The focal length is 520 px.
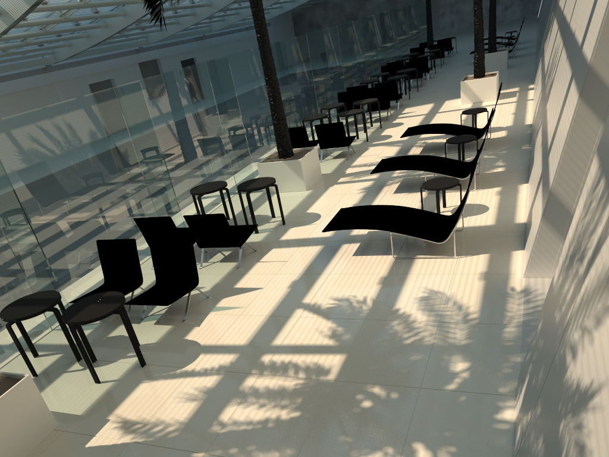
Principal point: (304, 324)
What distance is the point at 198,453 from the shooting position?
4.47 m

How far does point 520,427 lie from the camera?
150 inches

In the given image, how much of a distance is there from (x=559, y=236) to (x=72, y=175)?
6409mm

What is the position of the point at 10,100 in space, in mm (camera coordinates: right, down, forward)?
(-10914, -8337, 19242)

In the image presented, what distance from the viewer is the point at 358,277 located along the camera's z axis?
6.84 meters

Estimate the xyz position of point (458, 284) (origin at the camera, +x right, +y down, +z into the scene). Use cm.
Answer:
(185, -49, 620)

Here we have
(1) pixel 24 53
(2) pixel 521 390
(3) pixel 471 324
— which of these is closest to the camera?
(2) pixel 521 390

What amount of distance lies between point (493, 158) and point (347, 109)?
7248 millimetres

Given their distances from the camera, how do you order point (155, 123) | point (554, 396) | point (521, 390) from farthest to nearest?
point (155, 123)
point (521, 390)
point (554, 396)

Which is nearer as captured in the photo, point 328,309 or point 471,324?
point 471,324

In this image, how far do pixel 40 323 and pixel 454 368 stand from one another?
212 inches

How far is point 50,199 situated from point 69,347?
2074 mm

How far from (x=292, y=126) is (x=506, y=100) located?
6.47 m

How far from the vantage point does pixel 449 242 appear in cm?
726

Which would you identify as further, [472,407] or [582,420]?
[472,407]

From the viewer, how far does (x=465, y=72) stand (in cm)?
2105

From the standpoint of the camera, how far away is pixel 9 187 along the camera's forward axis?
5.96 metres

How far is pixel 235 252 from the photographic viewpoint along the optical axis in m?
8.42

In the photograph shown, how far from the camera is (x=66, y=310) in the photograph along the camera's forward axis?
569cm

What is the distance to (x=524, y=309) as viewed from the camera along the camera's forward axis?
18.0ft

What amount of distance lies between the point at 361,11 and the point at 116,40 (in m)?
26.1

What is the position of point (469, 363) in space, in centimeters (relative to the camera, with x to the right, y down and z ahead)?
(155, 36, 486)

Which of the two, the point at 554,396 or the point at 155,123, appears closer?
the point at 554,396
